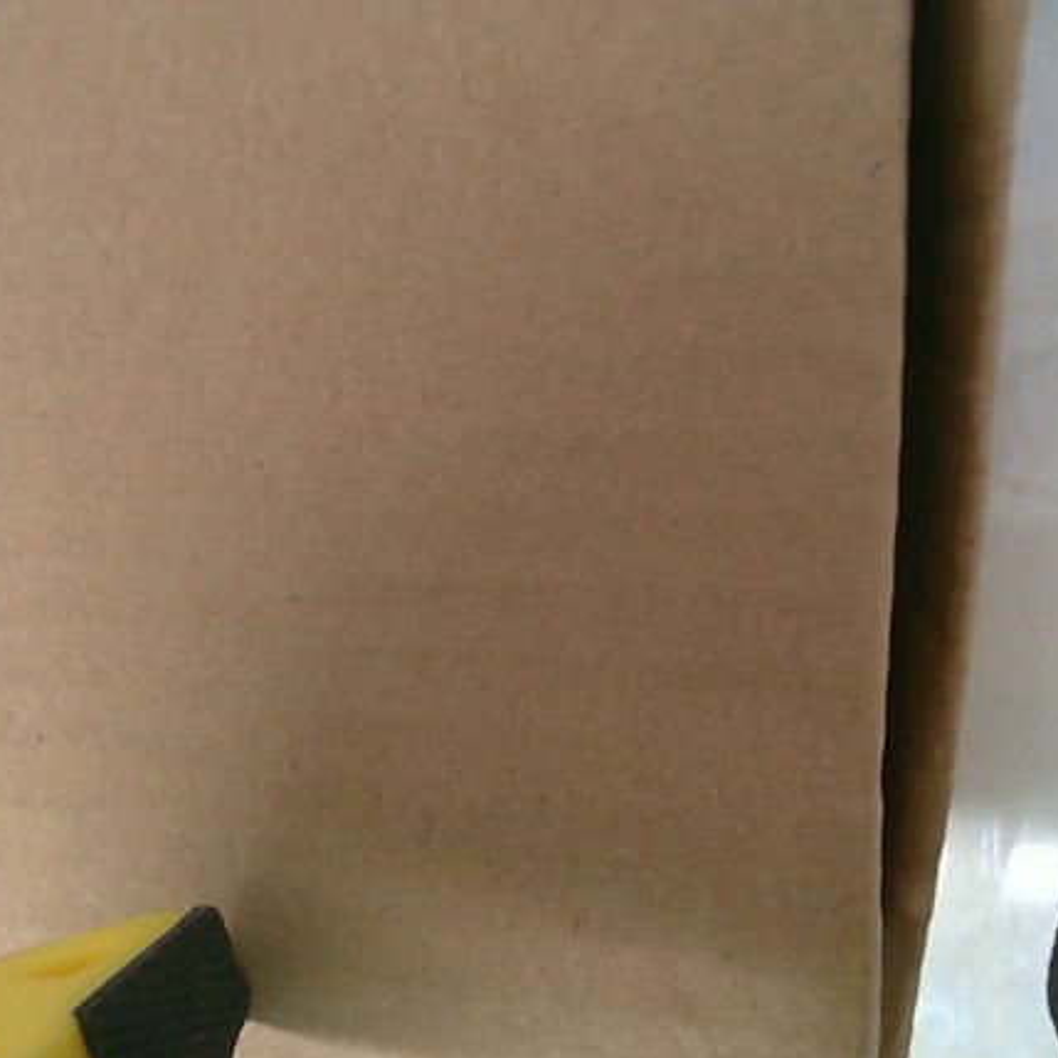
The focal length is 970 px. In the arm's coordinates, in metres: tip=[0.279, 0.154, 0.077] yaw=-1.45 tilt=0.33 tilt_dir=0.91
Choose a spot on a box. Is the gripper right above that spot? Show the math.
Box: pixel (388, 408)
Spot straight below the gripper: (644, 956)
Offset right in the image ≈ -0.024 m
Offset up in the image ≈ 0.052 m
Image right, in the arm's axes = (cos(yaw), sin(yaw)) = (cos(-1.45), sin(-1.45)) = (0.121, -0.993)
Image up, in the arm's axes = (-sin(yaw), cos(yaw)) = (0.993, 0.121)
Move = offset right · image right + offset up · image up = -0.024 · (0.121, -0.993) + 0.052 · (0.993, 0.121) = (0.049, 0.030) m
New position = tip + move = (0.279, 0.154) + (0.049, 0.030) = (0.328, 0.184) m
Distance to move = √(0.049² + 0.030²) = 0.057 m
Lined up (within 0.02 m)? 0.057 ≥ 0.02, so no
